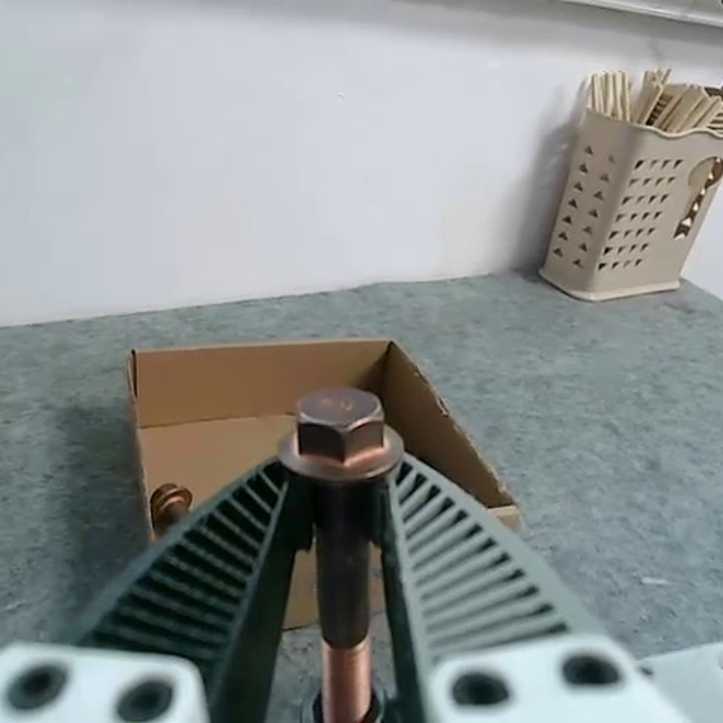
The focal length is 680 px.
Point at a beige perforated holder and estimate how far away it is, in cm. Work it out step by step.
Pixel: (637, 196)
Opposite edges: (614, 297), (660, 131)
Size in the image = √((660 − 614)² + (297 − 131)²) = 172 px
Actual size ≈ 15.3 cm
Distance = focal length × actual size / size in the image = 680 × 15.3 / 172 = 60.5 cm
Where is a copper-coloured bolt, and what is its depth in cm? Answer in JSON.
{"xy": [339, 427], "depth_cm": 11.7}
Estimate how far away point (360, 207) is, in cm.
55.3
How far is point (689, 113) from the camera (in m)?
0.574
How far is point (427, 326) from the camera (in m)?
0.543
